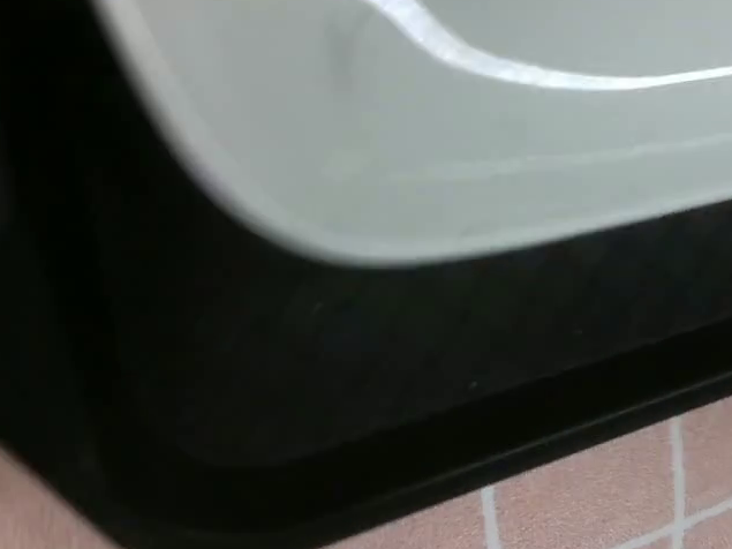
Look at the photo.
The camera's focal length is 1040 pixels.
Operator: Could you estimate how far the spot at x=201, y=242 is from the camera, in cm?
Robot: 15.4 cm.
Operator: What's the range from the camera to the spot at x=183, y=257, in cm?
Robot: 15.3 cm.
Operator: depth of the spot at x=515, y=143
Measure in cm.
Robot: 16.3 cm.
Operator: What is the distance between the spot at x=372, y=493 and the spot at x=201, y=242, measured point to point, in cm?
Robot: 5.3 cm.
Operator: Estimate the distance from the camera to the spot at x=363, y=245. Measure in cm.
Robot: 15.9 cm.
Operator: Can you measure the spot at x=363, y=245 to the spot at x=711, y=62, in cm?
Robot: 6.9 cm.
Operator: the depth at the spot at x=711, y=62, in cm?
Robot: 17.4 cm.
